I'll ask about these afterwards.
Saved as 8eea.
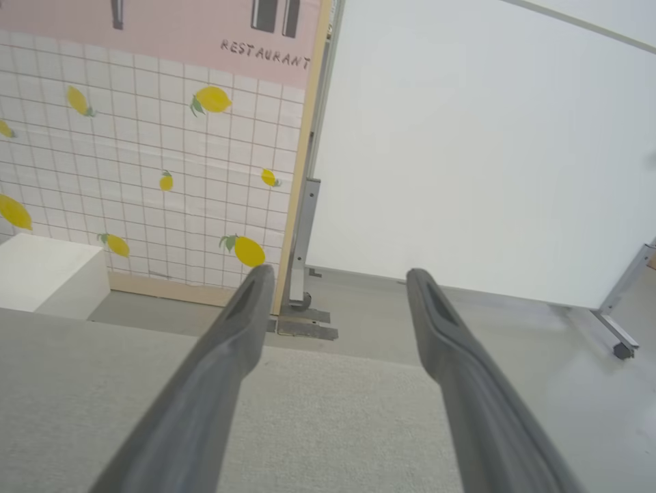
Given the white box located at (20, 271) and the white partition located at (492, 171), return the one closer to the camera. white box
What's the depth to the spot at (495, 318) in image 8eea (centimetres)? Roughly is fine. 118
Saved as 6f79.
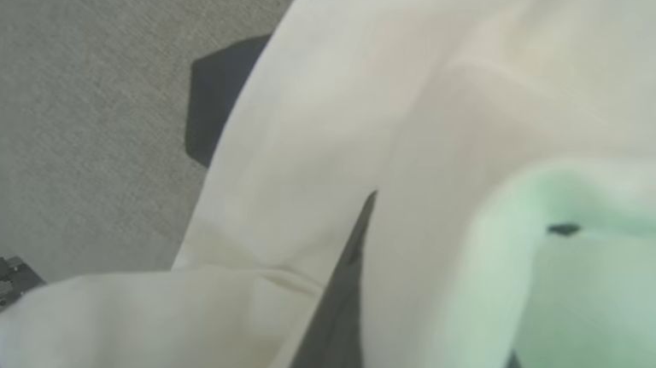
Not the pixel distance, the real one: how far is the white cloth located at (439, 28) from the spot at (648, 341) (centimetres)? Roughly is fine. 12
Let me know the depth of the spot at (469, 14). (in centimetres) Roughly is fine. 12
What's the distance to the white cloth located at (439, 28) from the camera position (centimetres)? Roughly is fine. 12
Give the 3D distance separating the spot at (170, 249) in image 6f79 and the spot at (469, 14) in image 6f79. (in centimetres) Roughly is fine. 14
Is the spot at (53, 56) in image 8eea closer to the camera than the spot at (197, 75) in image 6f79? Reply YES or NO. NO
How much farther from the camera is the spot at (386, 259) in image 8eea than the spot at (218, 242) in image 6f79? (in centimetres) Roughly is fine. 93
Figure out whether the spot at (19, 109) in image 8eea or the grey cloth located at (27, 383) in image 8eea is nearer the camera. grey cloth located at (27, 383) in image 8eea
